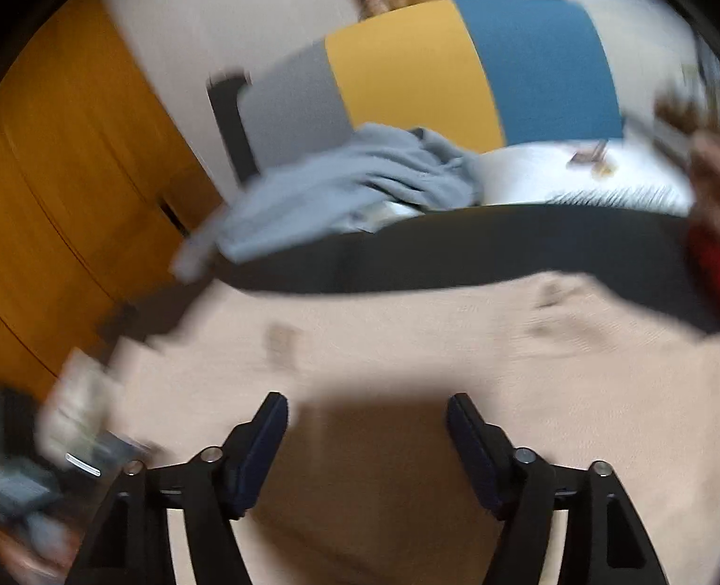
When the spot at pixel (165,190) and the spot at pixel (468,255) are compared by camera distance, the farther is the spot at pixel (165,190).
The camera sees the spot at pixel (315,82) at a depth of 66.9 cm.
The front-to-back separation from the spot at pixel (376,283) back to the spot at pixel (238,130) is 66.3 cm.
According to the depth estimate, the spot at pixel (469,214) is 26.9 cm from the camera.
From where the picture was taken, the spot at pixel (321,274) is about 29.4 cm away.
